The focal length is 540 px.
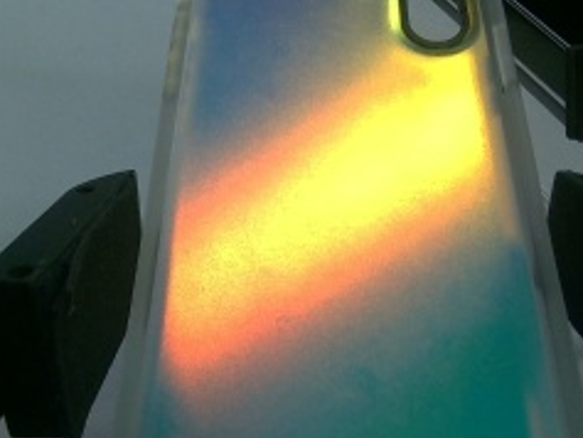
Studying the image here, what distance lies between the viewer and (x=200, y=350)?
3.15 inches

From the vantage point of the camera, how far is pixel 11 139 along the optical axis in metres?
0.180

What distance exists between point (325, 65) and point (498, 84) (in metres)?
0.032

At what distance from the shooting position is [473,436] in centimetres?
7.4

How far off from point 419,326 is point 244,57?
0.061 metres

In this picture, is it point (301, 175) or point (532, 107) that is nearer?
point (301, 175)

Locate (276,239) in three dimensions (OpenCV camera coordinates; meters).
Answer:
(-0.002, 0.003, 0.088)

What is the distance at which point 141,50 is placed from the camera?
9.78 inches

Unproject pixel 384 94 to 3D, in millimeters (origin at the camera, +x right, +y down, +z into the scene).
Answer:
(17, -23, 99)

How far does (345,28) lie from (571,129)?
0.232ft

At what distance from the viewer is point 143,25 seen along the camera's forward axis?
26.3cm

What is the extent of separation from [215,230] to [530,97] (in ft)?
1.416

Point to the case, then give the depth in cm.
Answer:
[345,247], 8.6 cm

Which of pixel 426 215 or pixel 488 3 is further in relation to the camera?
pixel 488 3

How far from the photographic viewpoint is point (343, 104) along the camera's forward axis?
99mm

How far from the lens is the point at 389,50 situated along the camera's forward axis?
104 millimetres

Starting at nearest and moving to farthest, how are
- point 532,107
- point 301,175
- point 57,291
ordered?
point 57,291, point 301,175, point 532,107

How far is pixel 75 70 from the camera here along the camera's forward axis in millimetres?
218
